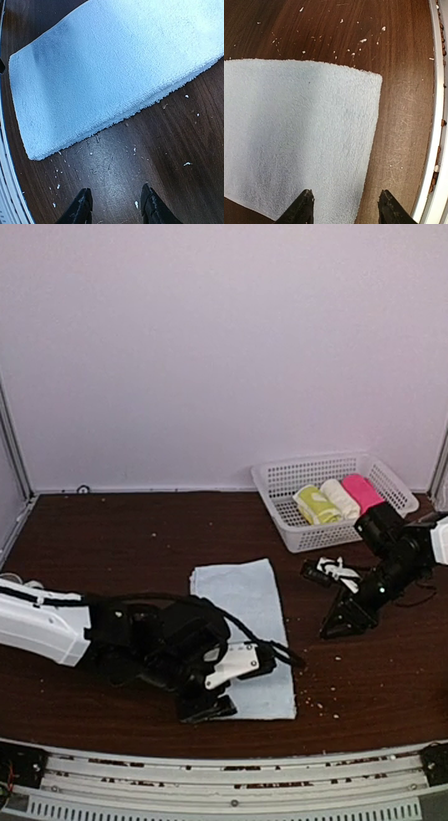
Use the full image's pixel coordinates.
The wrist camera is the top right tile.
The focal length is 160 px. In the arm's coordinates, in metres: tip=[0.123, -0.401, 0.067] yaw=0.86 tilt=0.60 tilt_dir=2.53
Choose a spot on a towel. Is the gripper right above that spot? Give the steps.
Towel: at (284, 131)
Spot straight below the gripper: (348, 180)
Error right in the picture ≈ -0.067 m
Error up in the picture ≈ 0.047 m
Picture right, in the arm's axes = (cos(yaw), sin(yaw)) = (cos(0.86), sin(0.86)) = (0.652, 0.758)
Picture up, in the arm's axes = (-sin(yaw), cos(yaw)) = (-0.758, 0.652)
Move = error right × picture right + error up × picture up = -0.067 × (0.652, 0.758) + 0.047 × (-0.758, 0.652) = (-0.079, -0.020) m
Goal = tip + move = (0.123, -0.401) + (-0.079, -0.020) = (0.044, -0.421) m
Distance to move = √((-0.079)² + (-0.020)²) = 0.081 m
Lined up (within 0.02 m)? 0.081 ≥ 0.02, so no
